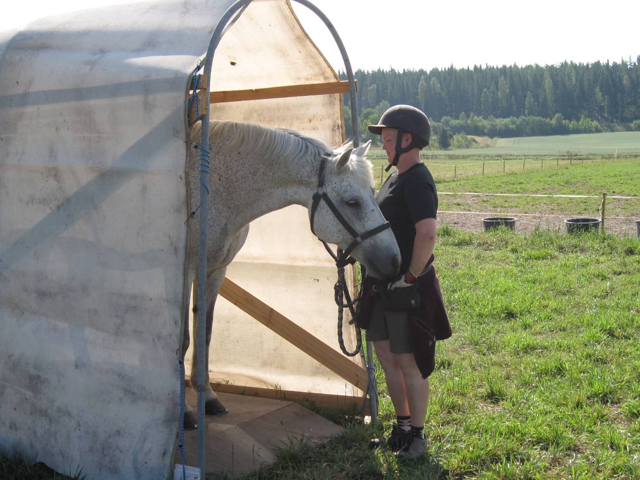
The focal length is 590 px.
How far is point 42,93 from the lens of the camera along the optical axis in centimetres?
313

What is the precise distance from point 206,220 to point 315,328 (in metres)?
2.14

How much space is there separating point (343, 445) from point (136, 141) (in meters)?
2.24

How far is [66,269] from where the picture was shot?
3132mm

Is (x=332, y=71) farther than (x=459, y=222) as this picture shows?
No

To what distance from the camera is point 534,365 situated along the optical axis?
485 centimetres

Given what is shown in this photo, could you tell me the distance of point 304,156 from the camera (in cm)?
346

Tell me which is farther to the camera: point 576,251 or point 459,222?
point 459,222

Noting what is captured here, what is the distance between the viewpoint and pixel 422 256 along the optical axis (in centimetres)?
323

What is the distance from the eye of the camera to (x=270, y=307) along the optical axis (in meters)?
4.14

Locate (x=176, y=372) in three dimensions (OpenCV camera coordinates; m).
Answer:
(-0.68, 0.63, 2.83)

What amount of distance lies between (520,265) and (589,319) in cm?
265

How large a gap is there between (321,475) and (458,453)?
2.84ft

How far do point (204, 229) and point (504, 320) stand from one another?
13.8ft

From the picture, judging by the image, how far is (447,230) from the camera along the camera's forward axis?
11.2 metres

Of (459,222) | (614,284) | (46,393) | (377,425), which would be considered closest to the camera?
(46,393)

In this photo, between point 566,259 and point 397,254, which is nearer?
point 397,254

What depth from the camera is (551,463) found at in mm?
3442

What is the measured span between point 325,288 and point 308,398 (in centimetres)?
87

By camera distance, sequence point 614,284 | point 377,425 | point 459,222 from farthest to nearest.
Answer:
point 459,222
point 614,284
point 377,425

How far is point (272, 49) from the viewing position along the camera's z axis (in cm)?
437

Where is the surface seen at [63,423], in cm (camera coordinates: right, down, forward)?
(-133, 95, 314)

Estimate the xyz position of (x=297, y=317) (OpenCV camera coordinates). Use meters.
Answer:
(-0.19, 0.64, 4.87)
